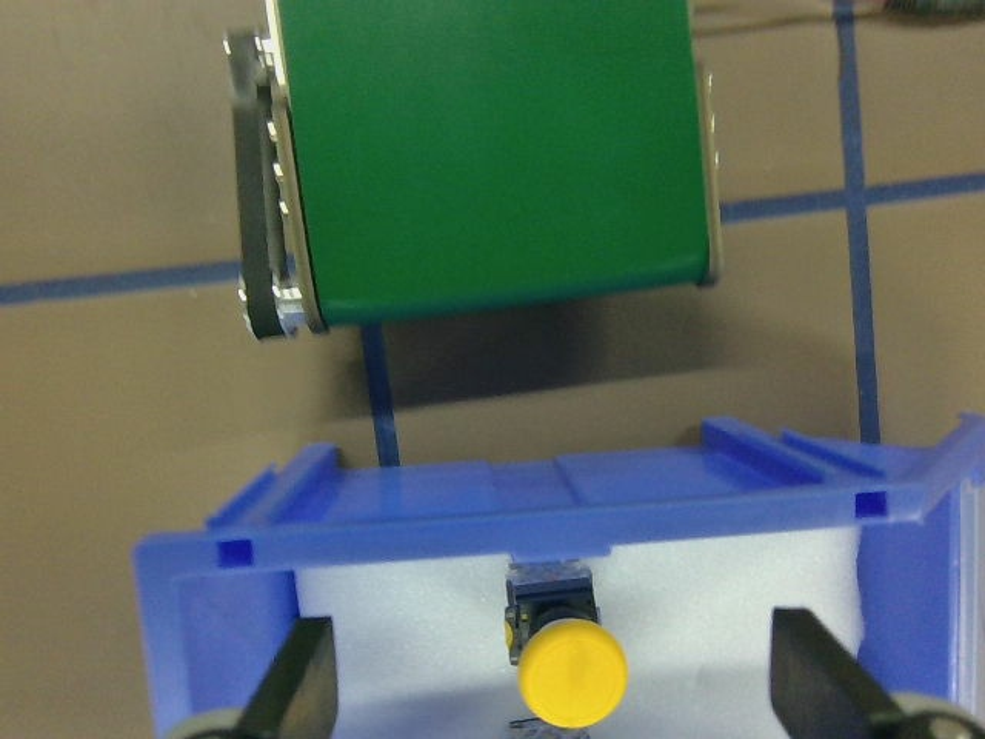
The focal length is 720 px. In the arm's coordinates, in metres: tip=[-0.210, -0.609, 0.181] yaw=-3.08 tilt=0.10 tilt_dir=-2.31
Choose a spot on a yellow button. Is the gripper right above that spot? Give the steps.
Yellow button: pixel (573, 670)
Where the gripper would land: (525, 558)
Error right in the image ≈ 0.021 m
Error up in the image ≈ -0.053 m
Image right, in the arm's axes = (cos(yaw), sin(yaw)) = (cos(-3.08), sin(-3.08)) = (-0.998, -0.062)
Image up, in the arm's axes = (-sin(yaw), cos(yaw)) = (0.062, -0.998)
Move = error right * image right + error up * image up = 0.021 * (-0.998, -0.062) + (-0.053) * (0.062, -0.998) = (-0.024, 0.052) m
New position = tip + move = (-0.210, -0.609) + (-0.024, 0.052) = (-0.234, -0.557) m
Distance to move = sqrt((-0.024)^2 + 0.052^2) = 0.057 m
Lined up (within 0.02 m)? 0.057 >= 0.02, so no
